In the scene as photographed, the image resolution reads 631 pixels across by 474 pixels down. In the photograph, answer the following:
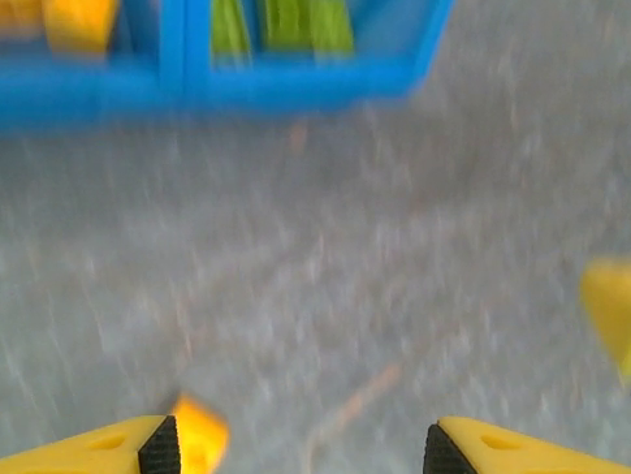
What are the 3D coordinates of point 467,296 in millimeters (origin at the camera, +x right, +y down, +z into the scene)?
(108, 42, 368)

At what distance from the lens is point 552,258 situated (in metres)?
0.41

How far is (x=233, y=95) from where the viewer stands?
11.15 inches

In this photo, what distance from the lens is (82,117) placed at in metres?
0.27

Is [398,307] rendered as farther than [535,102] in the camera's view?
No

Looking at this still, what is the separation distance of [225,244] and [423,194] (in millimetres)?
152

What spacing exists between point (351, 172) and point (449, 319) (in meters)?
0.12

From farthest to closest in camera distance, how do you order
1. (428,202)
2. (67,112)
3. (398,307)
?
1. (428,202)
2. (398,307)
3. (67,112)

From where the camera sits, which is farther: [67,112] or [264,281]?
[264,281]

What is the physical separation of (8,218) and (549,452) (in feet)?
0.92

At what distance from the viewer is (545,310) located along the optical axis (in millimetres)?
392

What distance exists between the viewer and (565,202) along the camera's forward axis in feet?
1.41

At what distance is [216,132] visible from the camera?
0.32 meters

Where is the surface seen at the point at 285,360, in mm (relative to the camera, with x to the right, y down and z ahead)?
(-18, 74, 306)

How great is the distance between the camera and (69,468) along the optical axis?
0.07m

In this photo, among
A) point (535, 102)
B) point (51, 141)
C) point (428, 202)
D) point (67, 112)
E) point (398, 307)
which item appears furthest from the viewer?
point (535, 102)

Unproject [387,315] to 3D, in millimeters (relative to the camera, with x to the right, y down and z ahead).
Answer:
(47, 52, 340)

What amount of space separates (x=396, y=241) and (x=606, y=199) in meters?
0.22

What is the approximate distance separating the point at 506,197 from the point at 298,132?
6.89 inches

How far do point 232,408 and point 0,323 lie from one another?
0.427 ft

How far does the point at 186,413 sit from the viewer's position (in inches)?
10.43

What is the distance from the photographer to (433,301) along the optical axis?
1.167 ft
